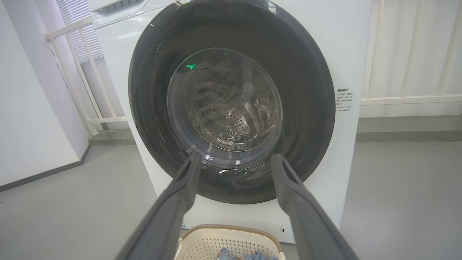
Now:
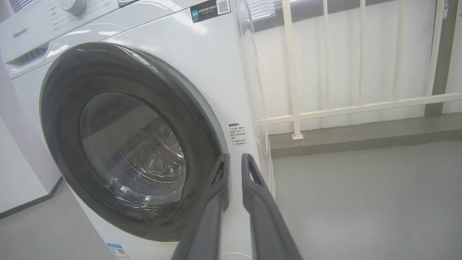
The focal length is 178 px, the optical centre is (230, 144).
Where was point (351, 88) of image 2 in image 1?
[395, 78]
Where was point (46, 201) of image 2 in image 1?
[76, 167]
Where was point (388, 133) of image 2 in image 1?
[427, 127]
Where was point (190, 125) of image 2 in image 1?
[308, 85]
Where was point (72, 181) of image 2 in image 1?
[148, 139]
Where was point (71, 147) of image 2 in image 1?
[154, 104]
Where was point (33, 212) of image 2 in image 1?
[65, 176]
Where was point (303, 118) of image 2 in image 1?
hidden
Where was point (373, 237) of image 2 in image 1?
[421, 220]
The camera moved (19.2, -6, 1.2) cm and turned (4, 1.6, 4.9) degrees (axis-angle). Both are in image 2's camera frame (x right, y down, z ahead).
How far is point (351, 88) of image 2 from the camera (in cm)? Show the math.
Match in image 1: (395, 78)
Lens distortion: too large to triangulate
Depth by eye ≈ 111.0 cm
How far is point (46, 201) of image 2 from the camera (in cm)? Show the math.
Match in image 1: (76, 167)
Lens distortion: too large to triangulate
Depth by eye ≈ 134.8 cm
